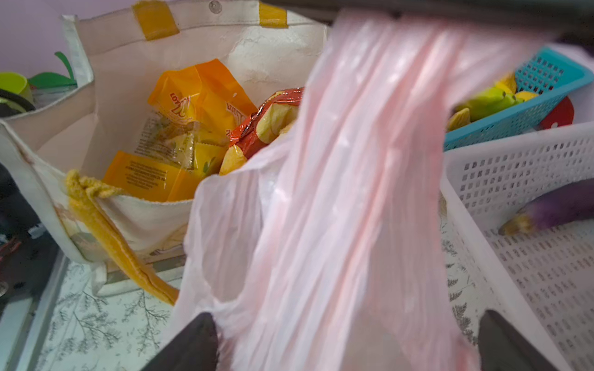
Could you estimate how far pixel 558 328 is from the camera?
0.295 meters

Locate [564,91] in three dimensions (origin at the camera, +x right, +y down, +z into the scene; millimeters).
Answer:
(382, -125, 380)

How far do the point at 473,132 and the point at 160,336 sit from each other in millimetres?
396

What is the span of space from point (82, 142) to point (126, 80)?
3.09 inches

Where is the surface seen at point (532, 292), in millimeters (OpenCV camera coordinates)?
(259, 111, 317)

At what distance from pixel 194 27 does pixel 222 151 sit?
0.488ft

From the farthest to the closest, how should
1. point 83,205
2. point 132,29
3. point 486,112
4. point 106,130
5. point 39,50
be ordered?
point 39,50, point 486,112, point 132,29, point 106,130, point 83,205

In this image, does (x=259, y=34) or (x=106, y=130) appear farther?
(x=259, y=34)

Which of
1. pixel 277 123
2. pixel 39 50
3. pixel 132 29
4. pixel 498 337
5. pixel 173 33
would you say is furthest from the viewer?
pixel 39 50

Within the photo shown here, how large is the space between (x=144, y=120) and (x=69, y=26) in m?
0.089

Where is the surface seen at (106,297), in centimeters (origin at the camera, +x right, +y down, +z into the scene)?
(-19.6, 10.8, 37.8)

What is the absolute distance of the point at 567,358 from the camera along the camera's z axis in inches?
10.91

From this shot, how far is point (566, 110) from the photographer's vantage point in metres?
0.452

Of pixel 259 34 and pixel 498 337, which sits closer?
pixel 498 337

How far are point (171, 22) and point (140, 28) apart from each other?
0.036 meters

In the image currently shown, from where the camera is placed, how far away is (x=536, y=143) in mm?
329

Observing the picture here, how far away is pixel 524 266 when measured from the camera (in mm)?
337

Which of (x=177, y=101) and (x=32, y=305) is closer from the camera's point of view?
(x=177, y=101)

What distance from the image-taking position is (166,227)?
0.249 meters

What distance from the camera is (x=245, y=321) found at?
0.087m

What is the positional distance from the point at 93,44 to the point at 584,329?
0.539 meters

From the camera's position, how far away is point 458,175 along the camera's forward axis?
1.083ft

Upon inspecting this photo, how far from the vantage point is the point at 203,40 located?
382 mm
